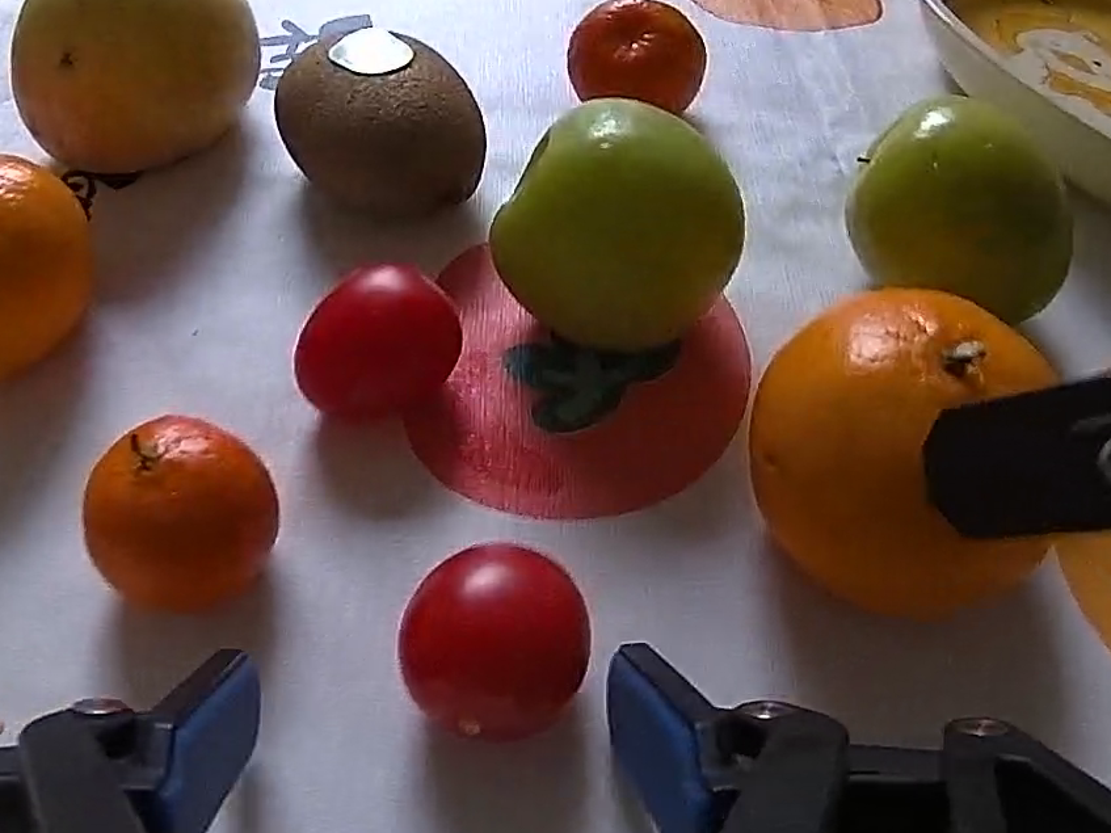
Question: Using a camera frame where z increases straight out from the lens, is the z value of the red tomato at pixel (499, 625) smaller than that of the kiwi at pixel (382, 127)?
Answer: Yes

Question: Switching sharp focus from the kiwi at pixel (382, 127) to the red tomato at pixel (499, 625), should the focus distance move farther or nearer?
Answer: Nearer

